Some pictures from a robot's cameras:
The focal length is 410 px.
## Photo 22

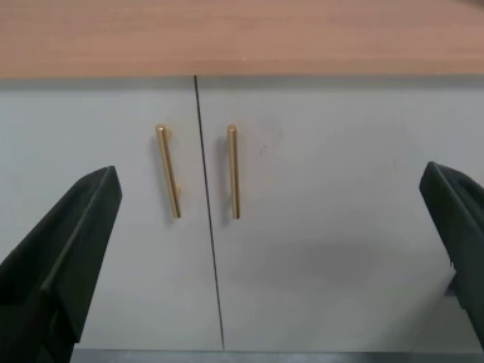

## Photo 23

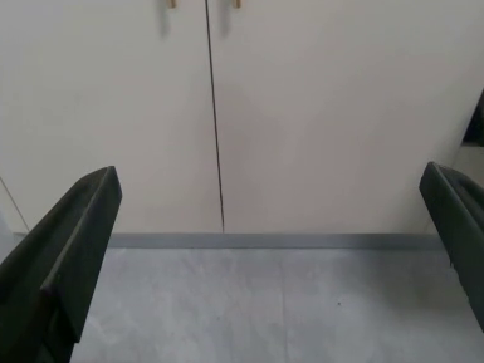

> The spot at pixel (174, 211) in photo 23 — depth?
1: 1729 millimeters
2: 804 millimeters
2: 804 millimeters
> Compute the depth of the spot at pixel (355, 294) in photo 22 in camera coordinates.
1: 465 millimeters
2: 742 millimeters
2: 742 millimeters
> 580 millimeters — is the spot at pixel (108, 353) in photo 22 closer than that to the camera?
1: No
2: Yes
1: No
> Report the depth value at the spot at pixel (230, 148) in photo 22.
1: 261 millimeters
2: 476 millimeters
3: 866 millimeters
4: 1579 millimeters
2: 476 millimeters
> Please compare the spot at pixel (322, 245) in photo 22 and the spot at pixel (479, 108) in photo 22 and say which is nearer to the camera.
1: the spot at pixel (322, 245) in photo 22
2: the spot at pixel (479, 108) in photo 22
2: the spot at pixel (479, 108) in photo 22
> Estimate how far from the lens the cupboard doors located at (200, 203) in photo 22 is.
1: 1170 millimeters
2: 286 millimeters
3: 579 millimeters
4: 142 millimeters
3: 579 millimeters
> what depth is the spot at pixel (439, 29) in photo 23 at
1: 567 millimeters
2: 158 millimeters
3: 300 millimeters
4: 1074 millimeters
1: 567 millimeters
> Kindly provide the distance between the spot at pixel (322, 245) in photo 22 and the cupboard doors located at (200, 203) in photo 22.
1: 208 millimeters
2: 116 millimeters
1: 208 millimeters
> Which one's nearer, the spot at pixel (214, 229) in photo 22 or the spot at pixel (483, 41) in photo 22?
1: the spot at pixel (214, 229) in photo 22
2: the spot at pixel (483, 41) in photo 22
2: the spot at pixel (483, 41) in photo 22
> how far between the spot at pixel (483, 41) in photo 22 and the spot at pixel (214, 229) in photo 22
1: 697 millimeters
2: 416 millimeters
2: 416 millimeters
